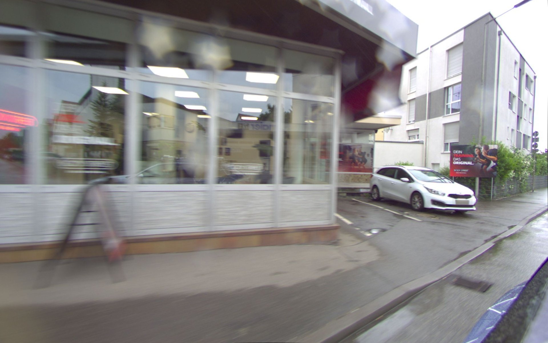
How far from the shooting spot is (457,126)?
21981mm

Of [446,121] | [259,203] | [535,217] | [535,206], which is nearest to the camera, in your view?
[259,203]

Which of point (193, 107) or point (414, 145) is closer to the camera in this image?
point (193, 107)

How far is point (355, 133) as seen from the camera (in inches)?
630

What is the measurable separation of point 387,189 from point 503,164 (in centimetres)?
710

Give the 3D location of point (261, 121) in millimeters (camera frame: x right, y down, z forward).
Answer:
(-388, -2005, 12752)

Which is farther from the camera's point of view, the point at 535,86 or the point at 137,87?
the point at 535,86

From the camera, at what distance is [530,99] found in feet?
92.4

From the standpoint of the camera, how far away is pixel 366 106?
653cm

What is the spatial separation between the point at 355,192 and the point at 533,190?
15.4 m

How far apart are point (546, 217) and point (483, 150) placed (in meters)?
5.18

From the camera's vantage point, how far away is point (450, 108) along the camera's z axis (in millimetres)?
22984

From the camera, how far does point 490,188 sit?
590 inches

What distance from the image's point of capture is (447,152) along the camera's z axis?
74.1 feet

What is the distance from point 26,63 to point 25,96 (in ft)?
12.0

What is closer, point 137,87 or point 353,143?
point 137,87

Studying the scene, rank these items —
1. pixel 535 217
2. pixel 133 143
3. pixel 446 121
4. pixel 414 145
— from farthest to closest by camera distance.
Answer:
pixel 414 145 → pixel 446 121 → pixel 535 217 → pixel 133 143

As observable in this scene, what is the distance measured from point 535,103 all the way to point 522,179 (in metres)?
19.7

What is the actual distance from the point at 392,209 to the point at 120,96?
9.03m

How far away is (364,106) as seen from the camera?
664 cm

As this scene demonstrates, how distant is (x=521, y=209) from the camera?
393 inches

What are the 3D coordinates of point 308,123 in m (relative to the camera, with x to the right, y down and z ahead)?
(0.93, -1.04, 6.91)

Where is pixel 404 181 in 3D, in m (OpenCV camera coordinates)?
(4.81, 0.46, 10.16)
